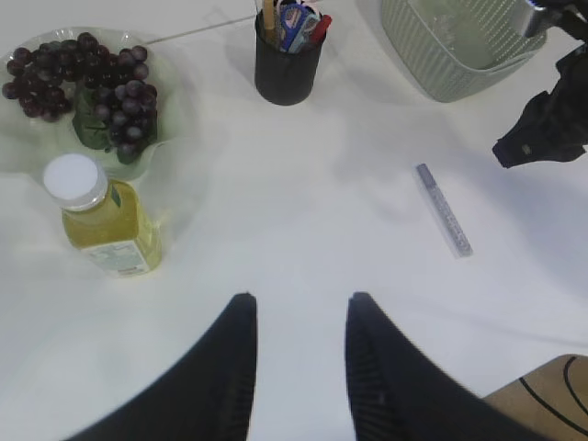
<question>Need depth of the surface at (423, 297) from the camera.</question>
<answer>Roughly 0.531 m</answer>
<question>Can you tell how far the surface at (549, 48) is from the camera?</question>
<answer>Roughly 0.701 m</answer>
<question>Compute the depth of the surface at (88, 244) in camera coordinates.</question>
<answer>Roughly 0.383 m</answer>
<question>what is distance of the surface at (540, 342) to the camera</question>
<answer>Roughly 0.529 m</answer>
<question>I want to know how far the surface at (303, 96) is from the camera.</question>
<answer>Roughly 0.604 m</answer>
